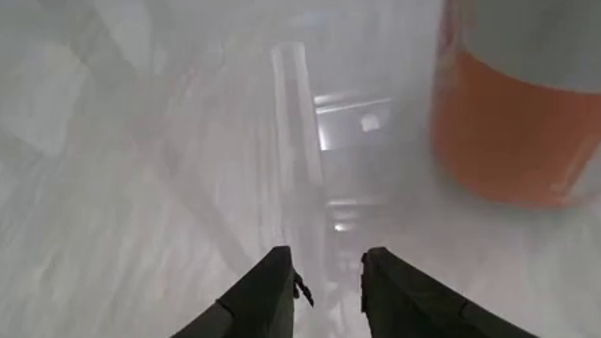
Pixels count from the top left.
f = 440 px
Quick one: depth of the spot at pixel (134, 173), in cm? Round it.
approx. 19 centimeters
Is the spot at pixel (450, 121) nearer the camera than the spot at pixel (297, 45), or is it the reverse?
the spot at pixel (450, 121)
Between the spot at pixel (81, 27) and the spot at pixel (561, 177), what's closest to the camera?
the spot at pixel (561, 177)
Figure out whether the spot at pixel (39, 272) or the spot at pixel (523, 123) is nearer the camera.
the spot at pixel (523, 123)
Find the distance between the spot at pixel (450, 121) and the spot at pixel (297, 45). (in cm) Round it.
approx. 10 centimeters
